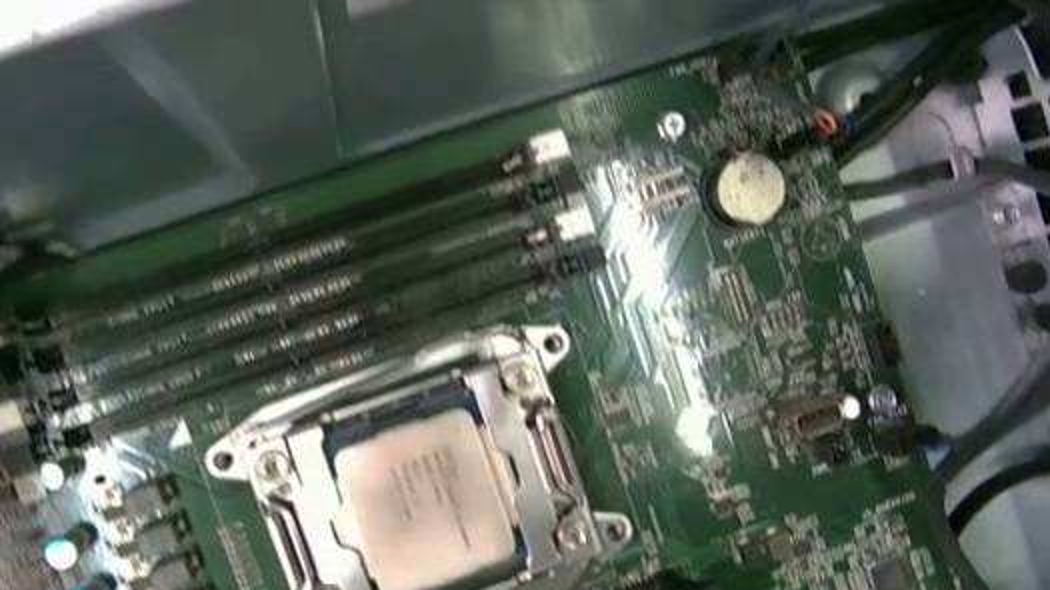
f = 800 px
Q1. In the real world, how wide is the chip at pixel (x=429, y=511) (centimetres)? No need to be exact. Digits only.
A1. 5

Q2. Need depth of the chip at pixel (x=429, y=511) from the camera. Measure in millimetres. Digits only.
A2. 209

